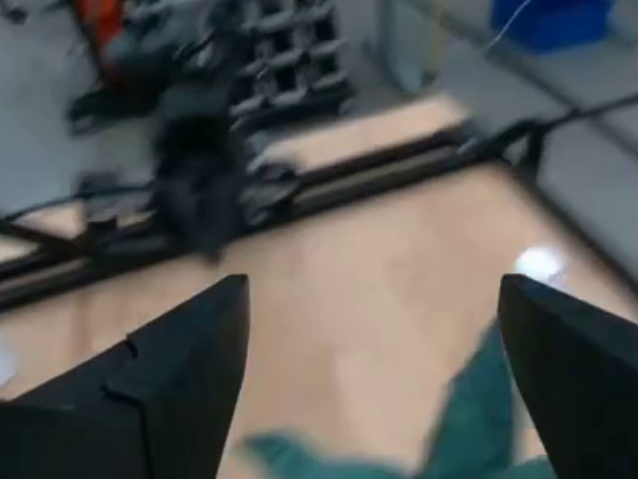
(1) What two moves in the plane normal to the approach direction would put the TCP in line with the spiky green plant located at 468,460 in centimetres? Number only. Use signs: + is right and up.
Solution: [+11, -29]
(2) what's the forward distance to the spiky green plant located at 468,460 from the fingertips along the approach axis
Give it in centimetres. Number only.
Solution: 23
